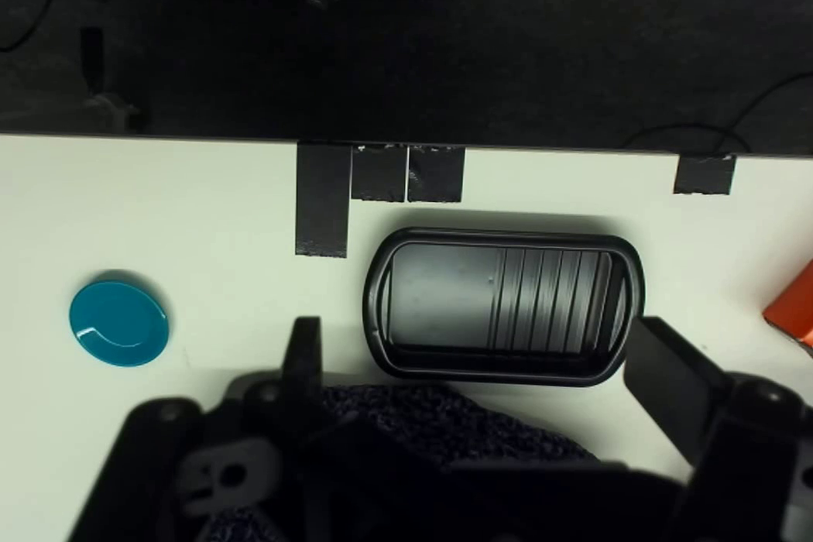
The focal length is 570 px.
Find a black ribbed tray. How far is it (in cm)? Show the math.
Location: (499, 307)
Opposite edges: (363, 301), (640, 312)
Span in pixels = sqrt((640 - 363)^2 + (312 - 301)^2) = 277 px
Physical span ≈ 25.9 cm
Distance from the camera = focal length * physical span / span in pixels = 570 * 25.9 / 277 = 53.3 cm
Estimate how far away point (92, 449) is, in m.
0.644
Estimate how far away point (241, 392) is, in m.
0.609
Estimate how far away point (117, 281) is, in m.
0.563
